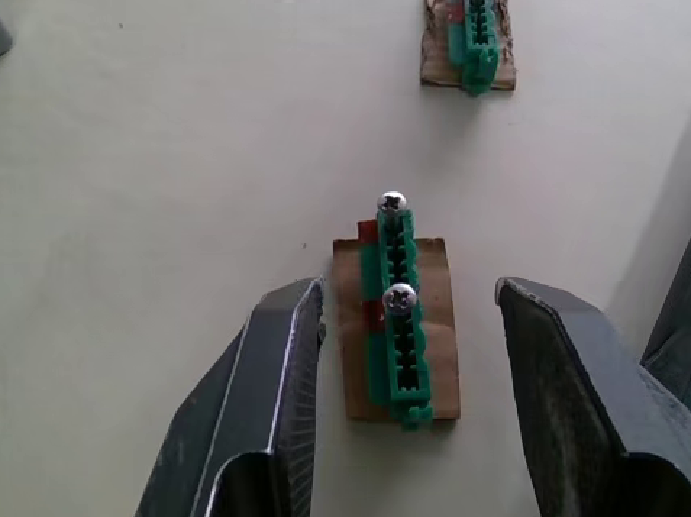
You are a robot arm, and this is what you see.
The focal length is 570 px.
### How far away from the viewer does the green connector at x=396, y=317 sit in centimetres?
11

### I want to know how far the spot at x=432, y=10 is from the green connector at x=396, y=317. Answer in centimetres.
10

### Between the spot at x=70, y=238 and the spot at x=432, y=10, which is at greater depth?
spot at x=432, y=10

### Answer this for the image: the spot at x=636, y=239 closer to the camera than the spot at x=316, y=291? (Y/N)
N

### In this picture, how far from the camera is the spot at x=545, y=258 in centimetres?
13

